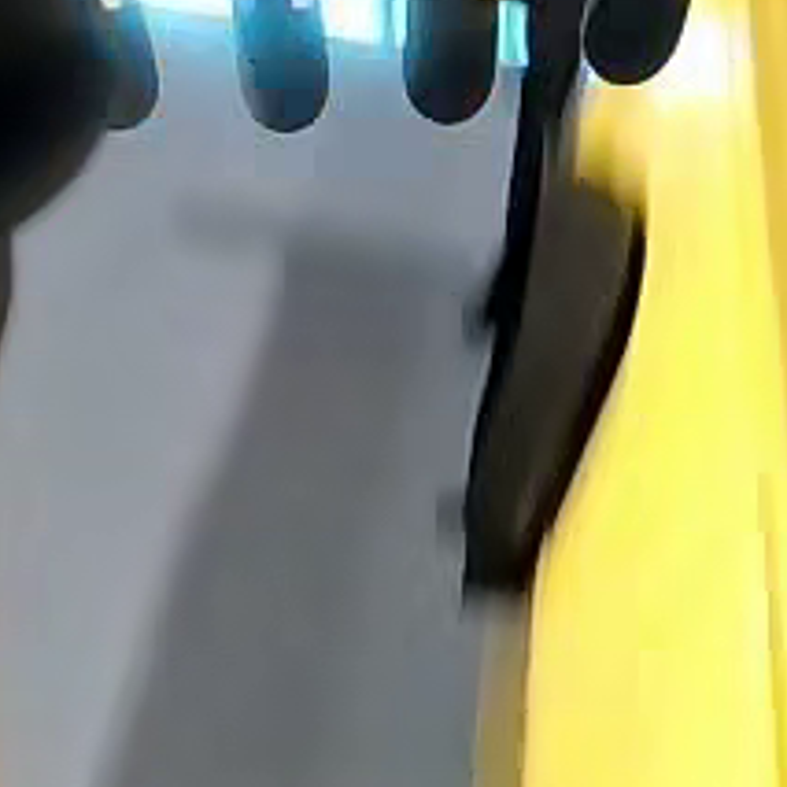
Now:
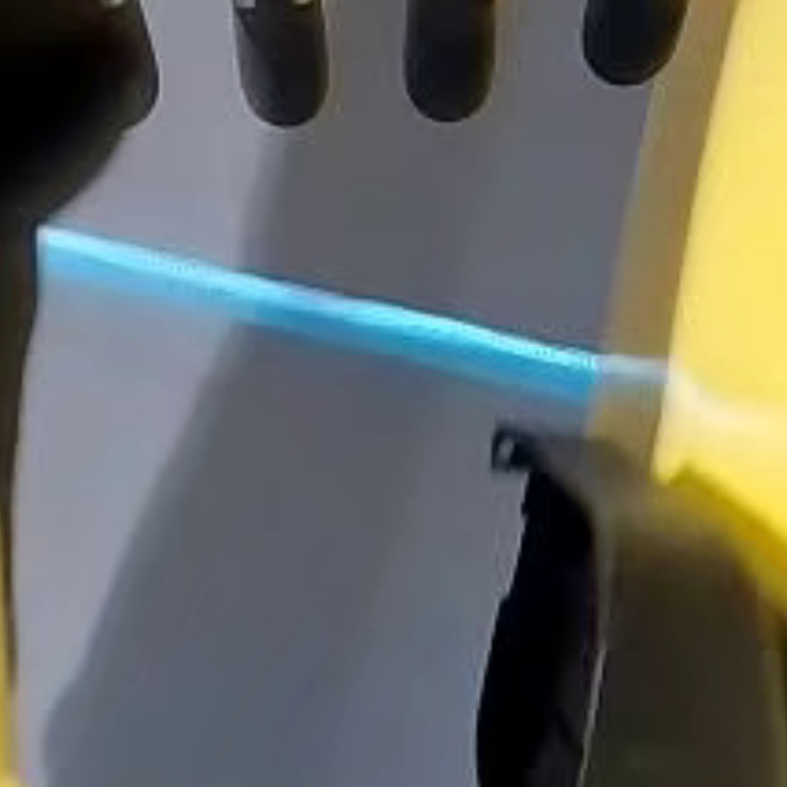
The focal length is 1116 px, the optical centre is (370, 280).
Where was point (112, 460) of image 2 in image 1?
out of view
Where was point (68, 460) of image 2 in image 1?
out of view
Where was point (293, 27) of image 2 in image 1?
on the gripper
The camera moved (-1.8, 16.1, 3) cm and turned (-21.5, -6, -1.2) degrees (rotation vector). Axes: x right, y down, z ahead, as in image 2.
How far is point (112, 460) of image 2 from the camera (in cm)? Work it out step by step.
In image 1: out of view, so can't triangulate
Depth by eye ≈ 83.4 cm
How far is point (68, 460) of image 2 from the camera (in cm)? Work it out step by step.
In image 1: out of view, so can't triangulate
Depth by eye ≈ 83.6 cm
